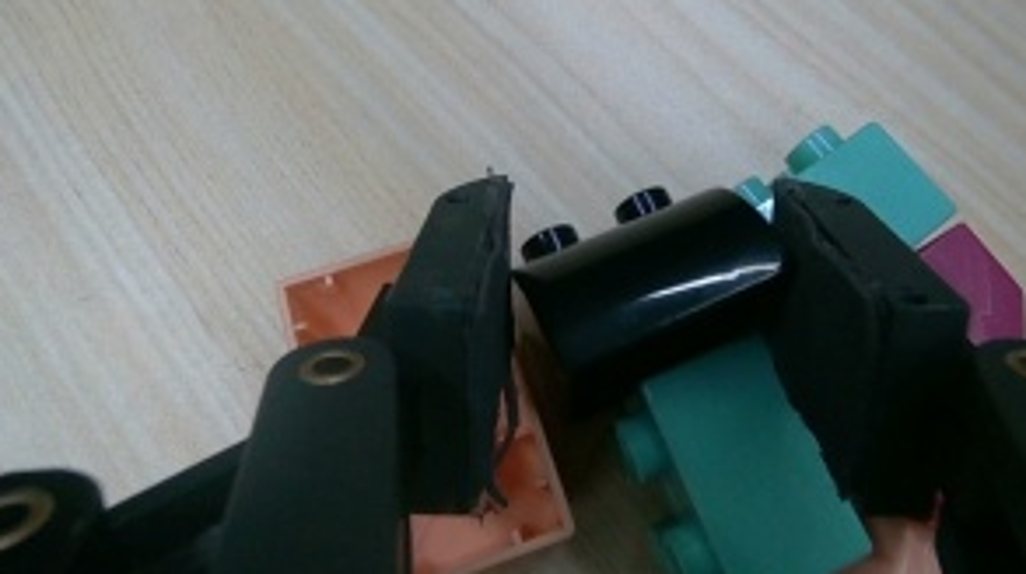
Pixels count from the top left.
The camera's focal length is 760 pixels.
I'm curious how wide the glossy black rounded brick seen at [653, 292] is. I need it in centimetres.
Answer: 1.6 cm
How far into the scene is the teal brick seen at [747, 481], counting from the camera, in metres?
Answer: 0.096 m
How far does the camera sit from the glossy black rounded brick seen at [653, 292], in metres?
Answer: 0.082 m
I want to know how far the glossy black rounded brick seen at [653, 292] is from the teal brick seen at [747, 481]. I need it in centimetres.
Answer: 3.2 cm
